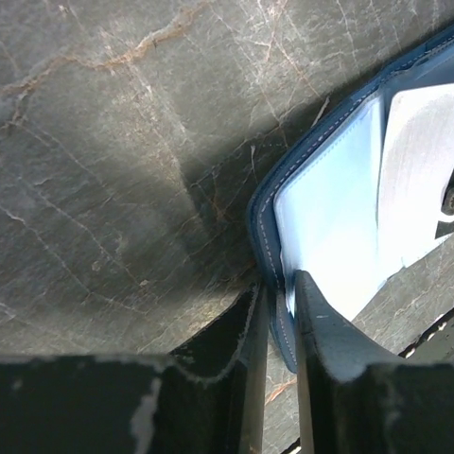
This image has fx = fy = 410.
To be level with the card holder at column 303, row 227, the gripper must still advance 0.4 inches.
